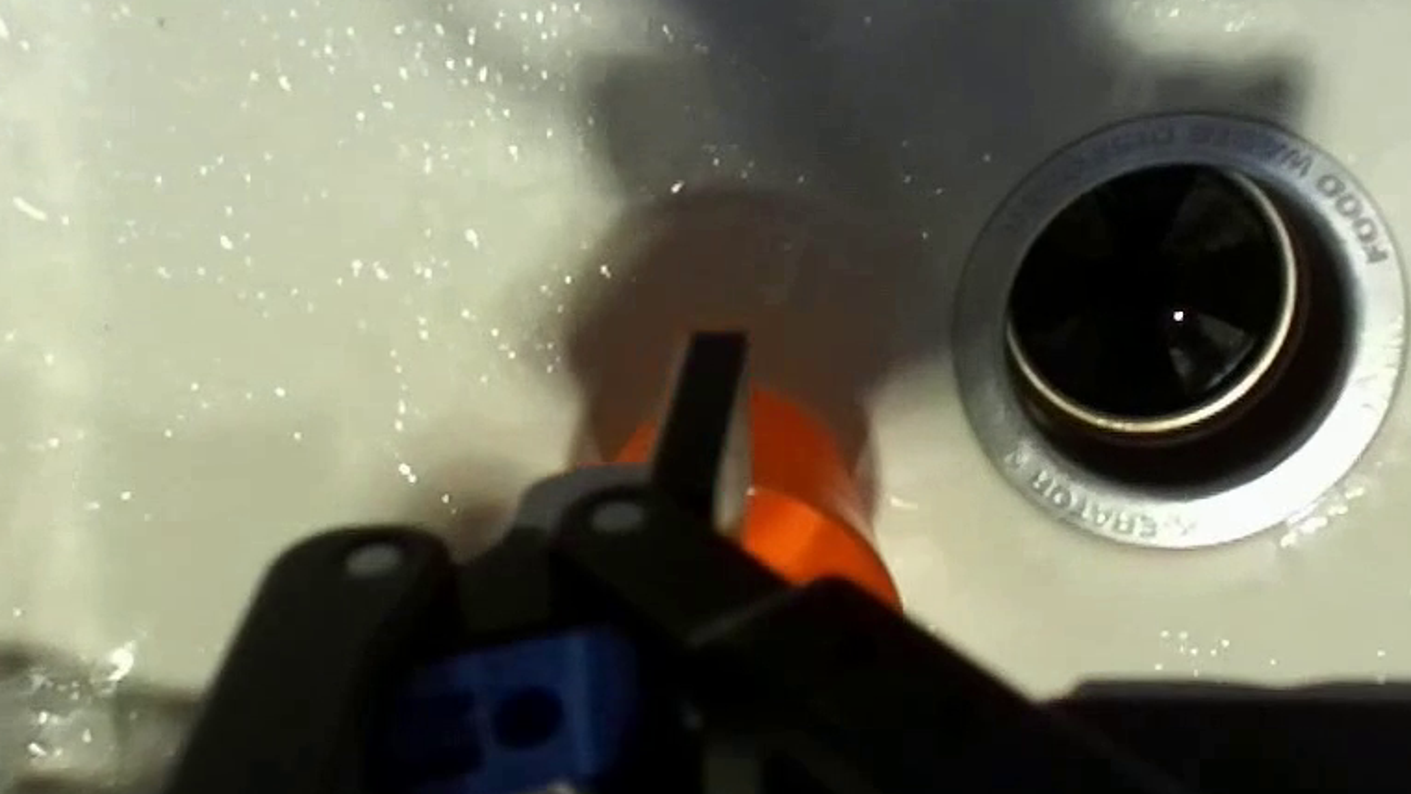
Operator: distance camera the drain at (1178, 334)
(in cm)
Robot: 35.4
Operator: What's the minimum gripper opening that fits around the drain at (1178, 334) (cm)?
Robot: 11.2
